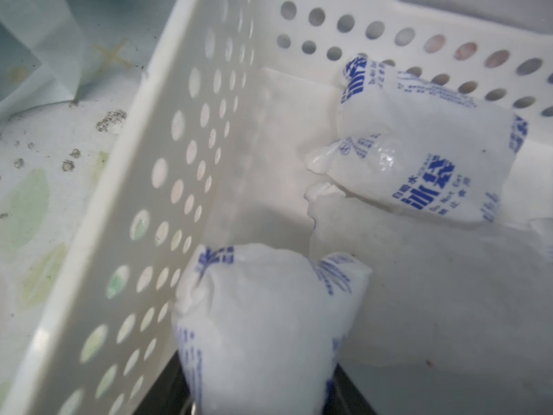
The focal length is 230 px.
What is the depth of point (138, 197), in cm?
6.7
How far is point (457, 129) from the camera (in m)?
0.110
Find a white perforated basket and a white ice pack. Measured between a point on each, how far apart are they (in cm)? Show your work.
White perforated basket: pixel (206, 177), depth ≈ 11.5 cm
White ice pack: pixel (427, 147), depth ≈ 10.5 cm
Difference in the image plane ≈ 10.2 cm
Depth difference = 11.5 - 10.5 = 1.0 cm
Total distance = sqrt(difference in the image plane^2 + depth difference^2) = sqrt(10.2^2 + 1.0^2) = 10.2 cm
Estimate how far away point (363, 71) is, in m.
0.117
